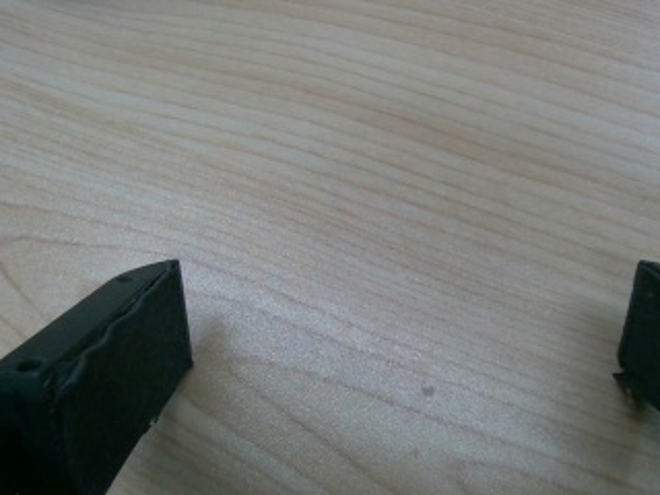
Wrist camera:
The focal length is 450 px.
From the viewpoint of this photo, the surface at <543, 448> is 0.085 m away.
The range from the camera to the surface at <201, 353> is 0.099 m.
Of the surface at <597, 232> and the surface at <50, 71>, the shallower in depth is the surface at <597, 232>.
